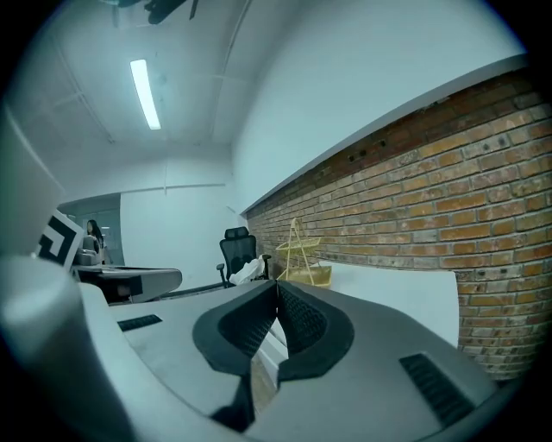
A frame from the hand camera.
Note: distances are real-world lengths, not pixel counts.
The distance separating pixel <164, 170> and pixel <173, 115> is roughly 1.08 metres.
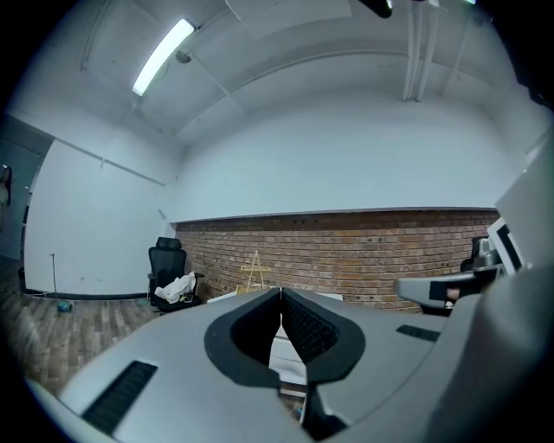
The distance separating pixel <261, 251> and pixel <236, 253> is roughly 0.32 metres.
